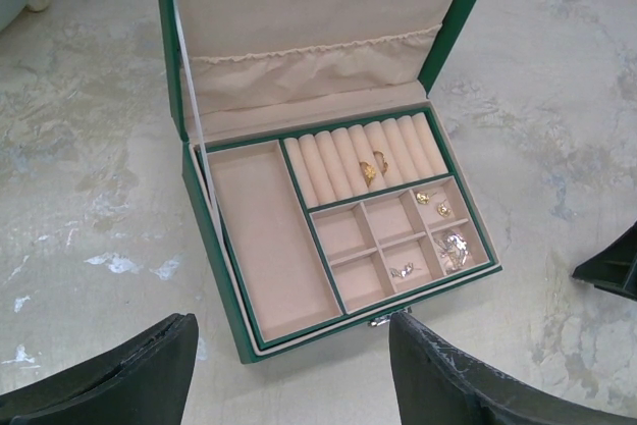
[request] For 'the gripper does not have the gold earring at (369, 172) on its ___ side' to be inaccurate in the camera view, which word goes in the blank, left or right?
[reply] Right.
[request] Would it be wrong to say the gripper is to the left of the gold earring at (369, 172) in the wrist camera image?
[reply] No.
